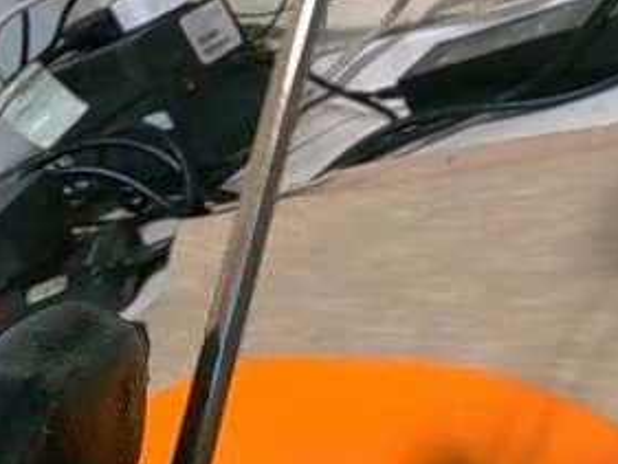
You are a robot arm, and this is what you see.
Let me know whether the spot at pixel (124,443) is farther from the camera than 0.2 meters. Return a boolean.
false
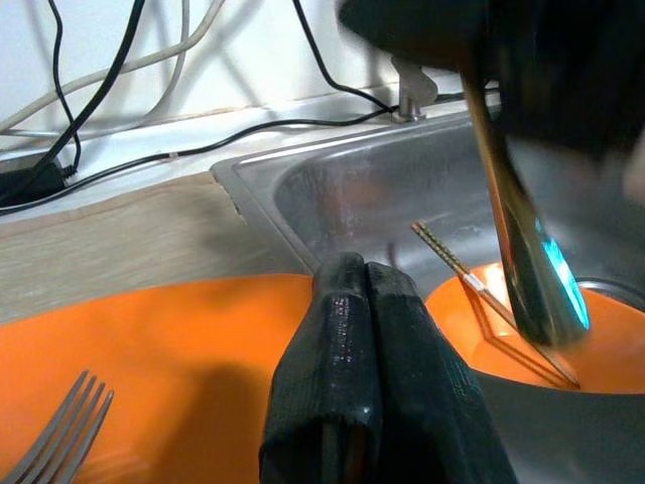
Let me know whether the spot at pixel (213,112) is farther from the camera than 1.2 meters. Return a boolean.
false
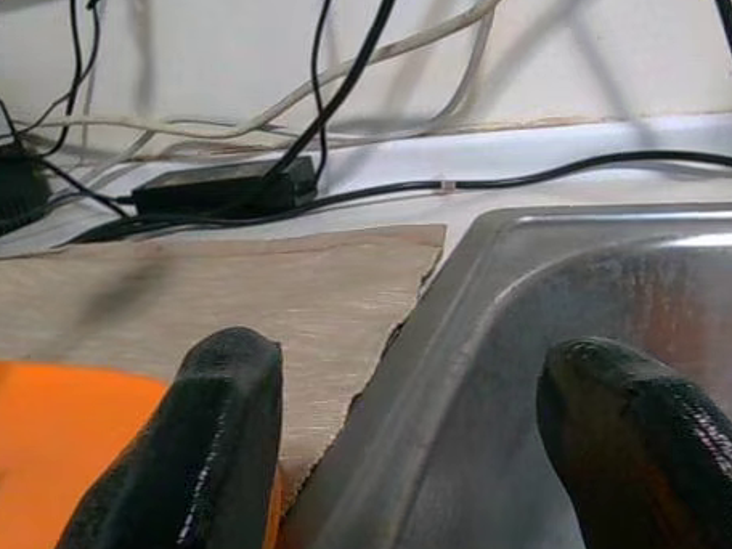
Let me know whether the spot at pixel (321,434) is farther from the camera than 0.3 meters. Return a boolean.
false
